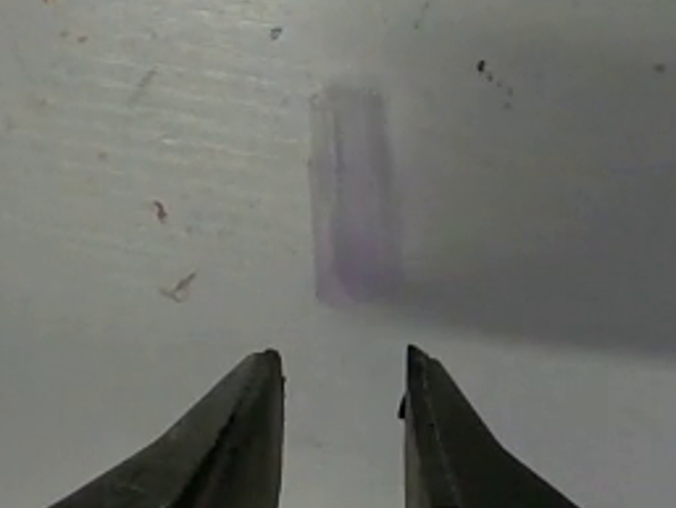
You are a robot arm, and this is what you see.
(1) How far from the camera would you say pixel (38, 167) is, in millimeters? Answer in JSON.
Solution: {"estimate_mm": 165}
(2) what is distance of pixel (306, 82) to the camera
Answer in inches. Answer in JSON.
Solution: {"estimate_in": 5.9}
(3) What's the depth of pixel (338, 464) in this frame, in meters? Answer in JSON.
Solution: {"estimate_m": 0.191}
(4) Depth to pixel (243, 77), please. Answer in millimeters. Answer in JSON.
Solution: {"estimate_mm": 152}
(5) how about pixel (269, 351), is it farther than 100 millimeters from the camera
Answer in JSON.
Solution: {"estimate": true}
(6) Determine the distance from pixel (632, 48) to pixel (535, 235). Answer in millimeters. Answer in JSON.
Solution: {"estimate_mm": 33}
